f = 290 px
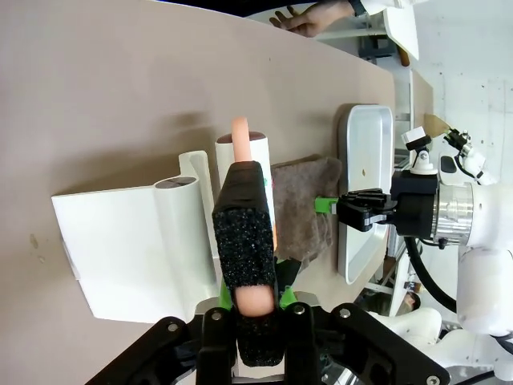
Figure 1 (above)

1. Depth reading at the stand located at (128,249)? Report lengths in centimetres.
I'd estimate 17.0 cm.
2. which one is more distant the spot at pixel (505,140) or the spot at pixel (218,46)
The farther one is the spot at pixel (505,140).
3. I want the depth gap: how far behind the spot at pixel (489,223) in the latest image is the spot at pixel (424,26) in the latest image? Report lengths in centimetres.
About 227.9 cm.
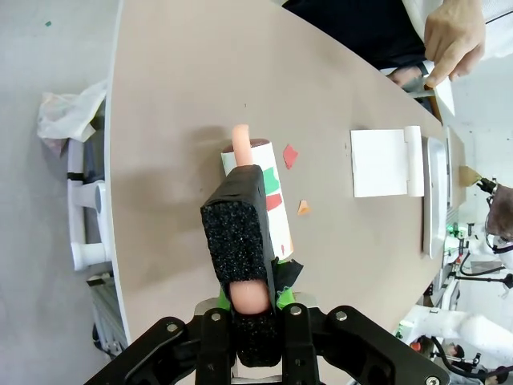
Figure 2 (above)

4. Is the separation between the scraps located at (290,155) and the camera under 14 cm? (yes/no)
no
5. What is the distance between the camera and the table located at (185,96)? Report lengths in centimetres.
I'd say 22.2 cm.
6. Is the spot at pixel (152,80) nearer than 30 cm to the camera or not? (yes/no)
yes
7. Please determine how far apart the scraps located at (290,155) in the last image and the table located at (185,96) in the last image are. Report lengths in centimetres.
Roughly 13.9 cm.
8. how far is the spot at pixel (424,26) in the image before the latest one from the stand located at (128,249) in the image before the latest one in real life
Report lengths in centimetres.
Straight line: 376.4 cm.
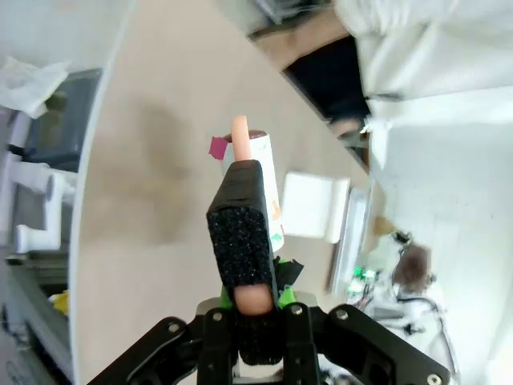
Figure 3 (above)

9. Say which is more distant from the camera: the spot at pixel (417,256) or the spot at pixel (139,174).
The spot at pixel (417,256) is deeper.
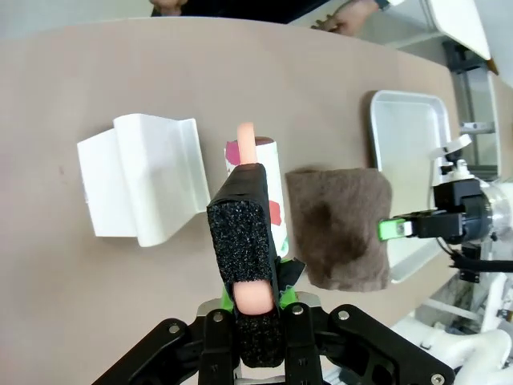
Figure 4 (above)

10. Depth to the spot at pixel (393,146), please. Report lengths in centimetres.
Estimated at 50.7 cm.
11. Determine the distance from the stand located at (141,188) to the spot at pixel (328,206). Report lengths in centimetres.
Close to 22.5 cm.
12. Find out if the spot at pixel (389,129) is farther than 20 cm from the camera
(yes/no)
yes
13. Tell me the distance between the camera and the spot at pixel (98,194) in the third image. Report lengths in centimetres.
About 20.5 cm.
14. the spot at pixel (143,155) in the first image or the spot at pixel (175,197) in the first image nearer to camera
Looks like the spot at pixel (175,197) in the first image.
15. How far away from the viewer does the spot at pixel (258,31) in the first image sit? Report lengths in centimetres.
29.0 cm from the camera.
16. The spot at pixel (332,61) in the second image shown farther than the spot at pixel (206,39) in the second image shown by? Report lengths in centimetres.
Close to 14.8 cm.
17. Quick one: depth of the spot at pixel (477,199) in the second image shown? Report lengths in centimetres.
Maybe 288.5 cm.
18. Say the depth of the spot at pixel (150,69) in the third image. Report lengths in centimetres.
22.6 cm, roughly.
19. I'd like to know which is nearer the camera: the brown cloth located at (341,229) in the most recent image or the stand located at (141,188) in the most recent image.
Should be the stand.
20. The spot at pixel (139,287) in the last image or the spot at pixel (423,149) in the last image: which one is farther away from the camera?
The spot at pixel (423,149) in the last image sits farther back.
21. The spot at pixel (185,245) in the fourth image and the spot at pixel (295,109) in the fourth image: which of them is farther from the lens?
I think the spot at pixel (295,109) in the fourth image.
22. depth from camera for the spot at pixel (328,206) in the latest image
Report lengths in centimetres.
About 35.3 cm from the camera.
